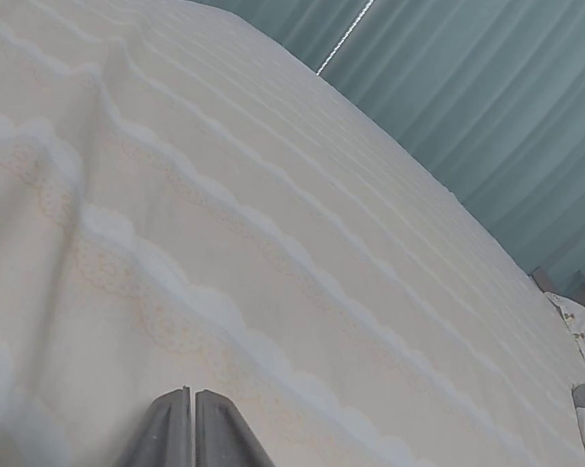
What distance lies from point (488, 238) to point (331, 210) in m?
0.912

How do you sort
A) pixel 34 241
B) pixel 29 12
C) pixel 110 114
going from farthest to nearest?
pixel 29 12
pixel 110 114
pixel 34 241

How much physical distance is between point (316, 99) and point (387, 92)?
763 millimetres

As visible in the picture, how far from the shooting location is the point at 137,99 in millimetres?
207

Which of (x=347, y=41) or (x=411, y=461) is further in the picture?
(x=347, y=41)

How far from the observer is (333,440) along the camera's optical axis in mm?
135

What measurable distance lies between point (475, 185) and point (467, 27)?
1.954ft

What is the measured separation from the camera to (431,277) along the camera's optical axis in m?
0.360

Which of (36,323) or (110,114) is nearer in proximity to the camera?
(36,323)

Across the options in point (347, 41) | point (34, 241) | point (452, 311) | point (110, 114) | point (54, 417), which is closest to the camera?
point (54, 417)

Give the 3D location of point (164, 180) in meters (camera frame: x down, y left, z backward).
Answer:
(-0.027, 0.064, -0.169)

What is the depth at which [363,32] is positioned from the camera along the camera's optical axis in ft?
4.014

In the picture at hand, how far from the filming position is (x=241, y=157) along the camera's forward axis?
247mm

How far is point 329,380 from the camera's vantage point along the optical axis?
157mm

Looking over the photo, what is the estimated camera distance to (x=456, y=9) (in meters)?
1.141

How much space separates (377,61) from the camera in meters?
1.262

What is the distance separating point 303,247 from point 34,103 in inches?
6.75

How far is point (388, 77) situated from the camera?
1282 mm

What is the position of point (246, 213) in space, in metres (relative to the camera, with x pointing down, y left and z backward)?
(-0.011, 0.026, -0.200)

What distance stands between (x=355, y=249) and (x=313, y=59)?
3.992 feet

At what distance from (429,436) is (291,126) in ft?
1.045

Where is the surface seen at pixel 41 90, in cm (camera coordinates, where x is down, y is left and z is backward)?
(-7.7, 12.9, -14.7)

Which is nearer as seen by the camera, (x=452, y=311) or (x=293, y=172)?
(x=293, y=172)
